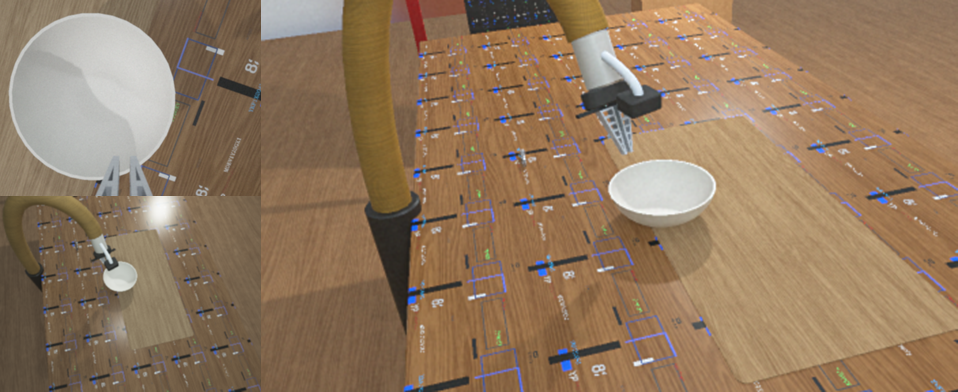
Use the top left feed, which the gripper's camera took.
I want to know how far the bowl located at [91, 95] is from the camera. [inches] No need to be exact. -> Its depth is about 7 in.
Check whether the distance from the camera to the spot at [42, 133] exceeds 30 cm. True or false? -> False.
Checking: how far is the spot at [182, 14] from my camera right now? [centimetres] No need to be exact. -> 19 cm or so.
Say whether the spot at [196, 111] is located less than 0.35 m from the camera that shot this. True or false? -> True.
